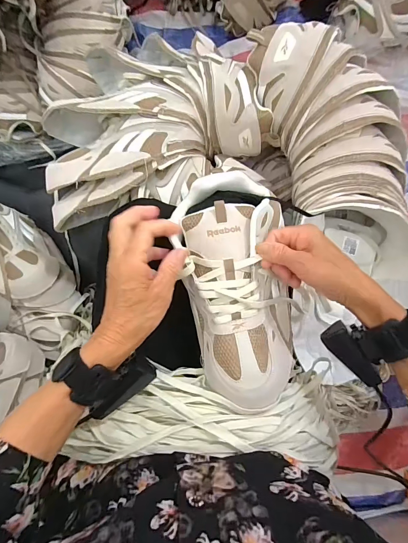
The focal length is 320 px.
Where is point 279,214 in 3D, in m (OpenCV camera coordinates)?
(0.093, -0.070, 0.383)

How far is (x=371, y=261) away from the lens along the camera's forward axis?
1.540 ft

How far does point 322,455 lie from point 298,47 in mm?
523

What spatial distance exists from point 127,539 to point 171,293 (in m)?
0.18

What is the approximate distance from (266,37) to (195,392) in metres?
0.48

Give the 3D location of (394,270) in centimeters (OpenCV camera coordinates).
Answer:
(27.7, -0.1, 43.9)

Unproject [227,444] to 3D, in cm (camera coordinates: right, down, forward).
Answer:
(2.4, 17.3, 31.7)

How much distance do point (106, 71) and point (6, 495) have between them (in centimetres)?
60.5

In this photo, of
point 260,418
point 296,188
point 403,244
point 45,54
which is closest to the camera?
point 260,418

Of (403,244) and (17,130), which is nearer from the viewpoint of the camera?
(403,244)

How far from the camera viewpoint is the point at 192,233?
1.199ft

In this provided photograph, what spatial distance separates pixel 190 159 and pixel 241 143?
88 millimetres

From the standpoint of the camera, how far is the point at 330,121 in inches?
17.61

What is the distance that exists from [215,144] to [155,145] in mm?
104

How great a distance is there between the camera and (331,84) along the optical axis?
1.415 ft

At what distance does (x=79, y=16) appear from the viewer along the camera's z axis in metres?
0.62

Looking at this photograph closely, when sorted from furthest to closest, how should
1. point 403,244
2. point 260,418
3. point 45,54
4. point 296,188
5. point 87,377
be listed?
point 45,54
point 296,188
point 403,244
point 260,418
point 87,377

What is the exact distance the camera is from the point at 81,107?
1.490 ft

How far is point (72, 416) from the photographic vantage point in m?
0.28

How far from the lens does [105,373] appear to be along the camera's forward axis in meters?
0.29

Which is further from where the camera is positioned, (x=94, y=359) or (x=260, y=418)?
(x=260, y=418)

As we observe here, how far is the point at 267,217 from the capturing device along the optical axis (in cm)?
35.7

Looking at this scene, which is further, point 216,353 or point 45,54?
point 45,54
